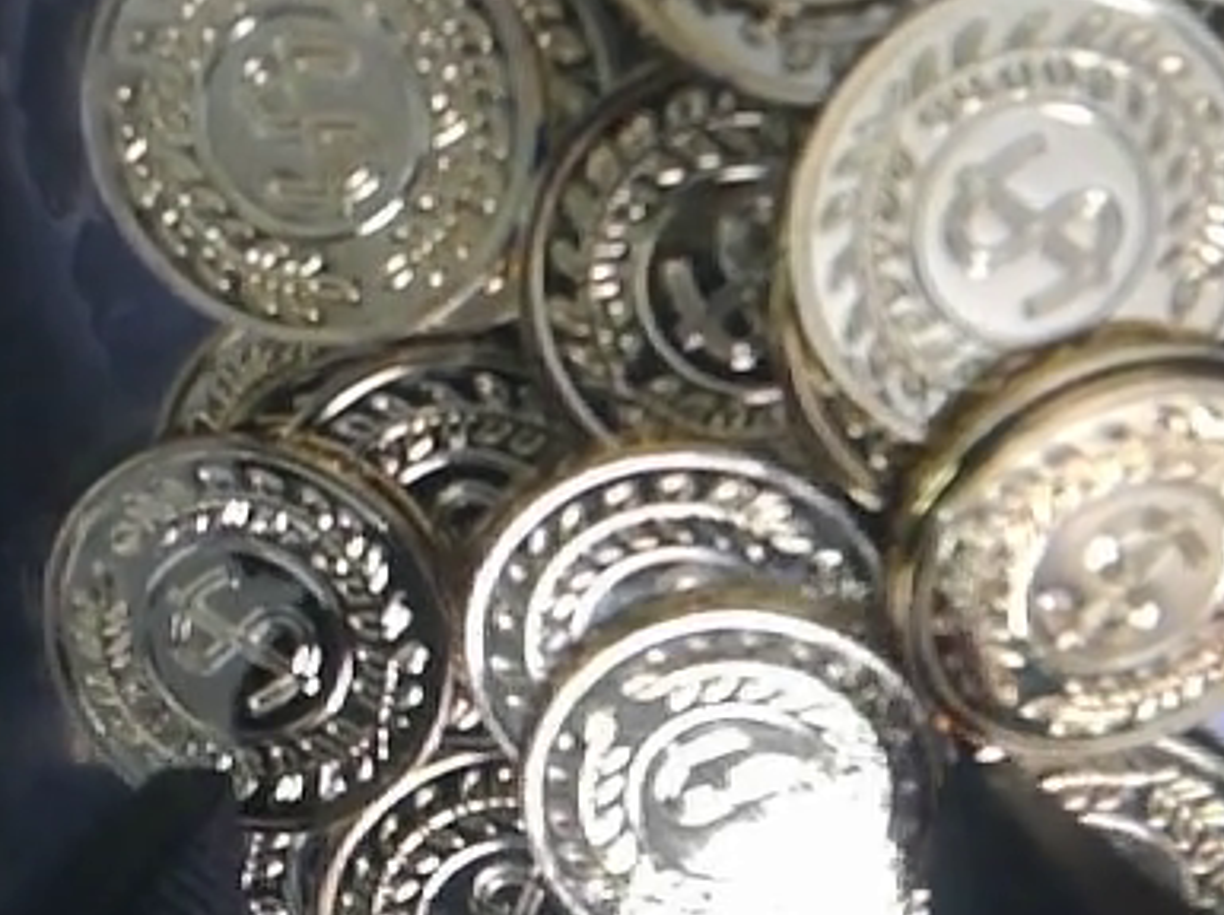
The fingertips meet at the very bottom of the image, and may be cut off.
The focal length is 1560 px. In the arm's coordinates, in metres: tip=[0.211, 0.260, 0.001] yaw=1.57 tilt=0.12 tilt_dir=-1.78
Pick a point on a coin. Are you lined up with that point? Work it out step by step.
Coin: at (1028, 173)
Where the gripper would land: (601, 838)
Offset right in the picture ≈ 0.028 m
Offset up in the picture ≈ 0.054 m
Picture right, in the arm's axes = (cos(yaw), sin(yaw)) = (cos(1.57), sin(1.57)) = (0.001, 1.000)
Picture up, in the arm's axes = (-sin(yaw), cos(yaw)) = (-1.000, 0.001)
Move = offset right · picture right + offset up · picture up = 0.028 · (0.001, 1.000) + 0.054 · (-1.000, 0.001) = (-0.054, 0.028) m
Target = tip + move = (0.211, 0.260) + (-0.054, 0.028) = (0.157, 0.288) m
Distance to move = √((-0.054)² + 0.028²) = 0.061 m
Lined up (within 0.02 m)? 0.061 ≥ 0.02, so no
